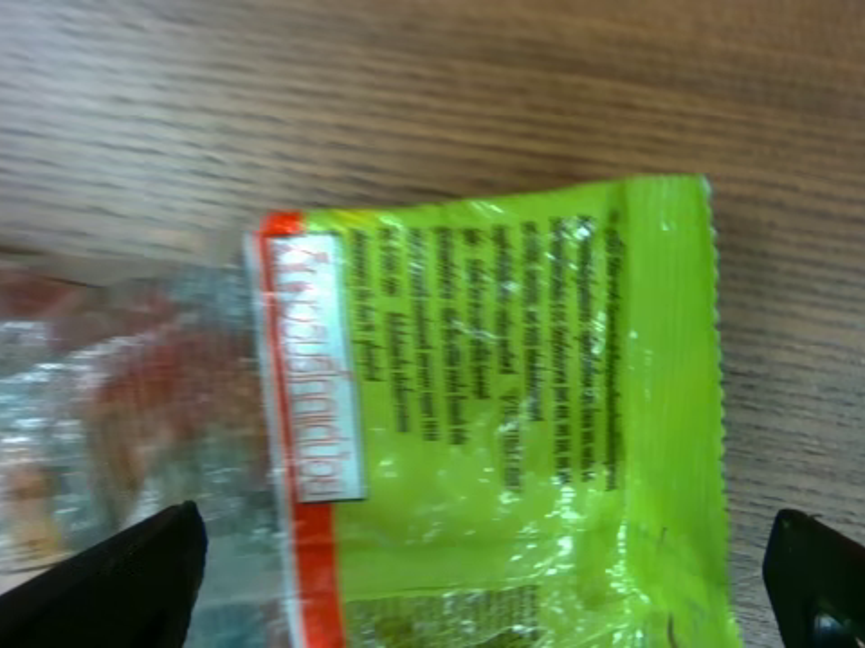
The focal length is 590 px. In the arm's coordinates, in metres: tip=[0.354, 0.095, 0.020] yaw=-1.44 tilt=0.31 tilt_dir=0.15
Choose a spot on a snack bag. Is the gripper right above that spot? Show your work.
Snack bag: pixel (487, 335)
Where the gripper would land: (484, 488)
Error right in the picture ≈ 0.000 m
Error up in the picture ≈ 0.030 m
Picture right, in the arm's axes = (cos(yaw), sin(yaw)) = (cos(-1.44), sin(-1.44)) = (0.130, -0.991)
Picture up, in the arm's axes = (-sin(yaw), cos(yaw)) = (0.991, 0.130)
Move = error right × picture right + error up × picture up = 0.000 × (0.130, -0.991) + 0.030 × (0.991, 0.130) = (0.030, 0.004) m
Target = tip + move = (0.354, 0.095) + (0.030, 0.004) = (0.384, 0.099) m
Length of the move = √(0.030² + 0.004²) = 0.030 m
Lined up (within 0.02 m)? 0.030 ≥ 0.02, so no
